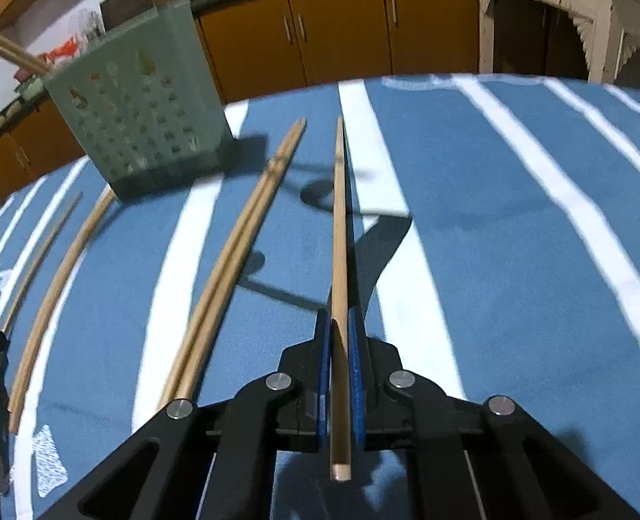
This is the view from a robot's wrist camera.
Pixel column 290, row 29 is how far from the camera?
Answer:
106.0 centimeters
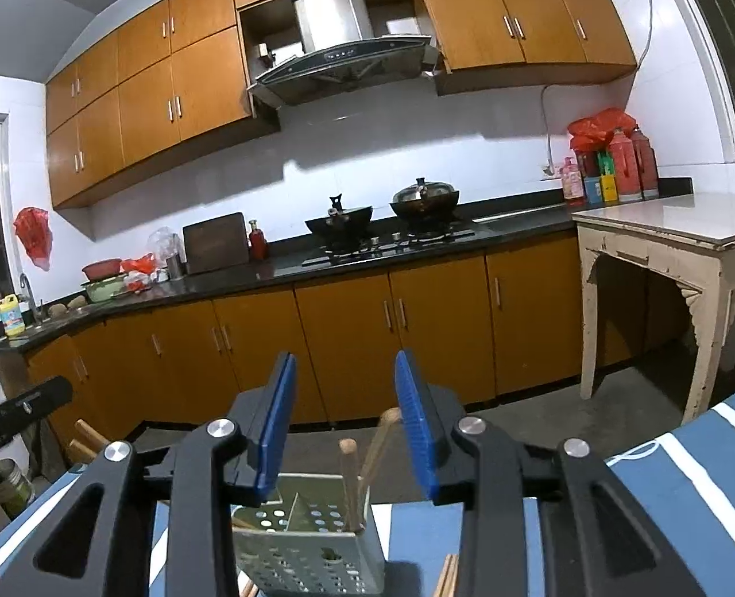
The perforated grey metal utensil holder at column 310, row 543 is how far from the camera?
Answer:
21.1 centimeters
